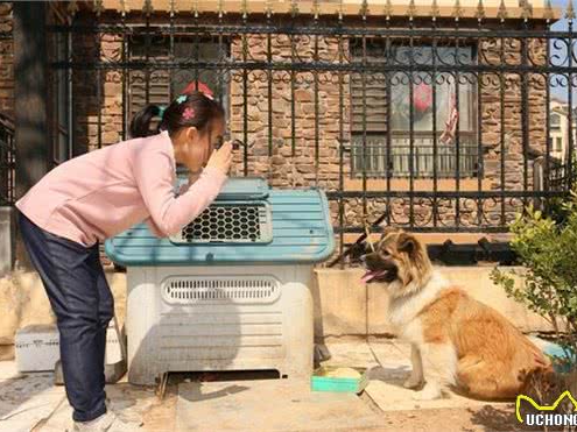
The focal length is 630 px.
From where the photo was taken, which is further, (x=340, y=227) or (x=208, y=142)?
(x=340, y=227)

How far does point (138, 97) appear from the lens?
1027 centimetres

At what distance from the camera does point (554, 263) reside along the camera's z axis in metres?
3.07

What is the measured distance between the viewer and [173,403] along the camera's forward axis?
13.1 feet

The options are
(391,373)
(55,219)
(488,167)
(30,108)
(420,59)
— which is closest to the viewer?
(55,219)

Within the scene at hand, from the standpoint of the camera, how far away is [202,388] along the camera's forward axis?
4.26 meters

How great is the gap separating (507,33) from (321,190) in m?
2.66

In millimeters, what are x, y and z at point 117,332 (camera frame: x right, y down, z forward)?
(-1233, 839, 4472)

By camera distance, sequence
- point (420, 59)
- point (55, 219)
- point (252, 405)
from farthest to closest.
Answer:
point (420, 59) → point (252, 405) → point (55, 219)

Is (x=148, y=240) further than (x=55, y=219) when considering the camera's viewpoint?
Yes

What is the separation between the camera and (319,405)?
151 inches

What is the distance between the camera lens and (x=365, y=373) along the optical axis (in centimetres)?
447

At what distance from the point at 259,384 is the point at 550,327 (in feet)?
10.0

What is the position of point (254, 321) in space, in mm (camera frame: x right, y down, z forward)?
(-234, 732, 4323)

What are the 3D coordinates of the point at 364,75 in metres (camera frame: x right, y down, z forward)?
(0.73, -1.37, 6.11)

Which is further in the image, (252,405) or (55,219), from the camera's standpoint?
(252,405)

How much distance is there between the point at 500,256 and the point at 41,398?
4908 millimetres

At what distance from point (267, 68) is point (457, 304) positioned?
2.94 m

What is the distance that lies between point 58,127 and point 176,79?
2.81 metres

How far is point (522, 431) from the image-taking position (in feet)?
11.1

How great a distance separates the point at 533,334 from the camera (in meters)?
5.83

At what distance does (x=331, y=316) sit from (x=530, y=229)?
9.04ft

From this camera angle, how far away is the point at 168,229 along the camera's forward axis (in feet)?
9.07
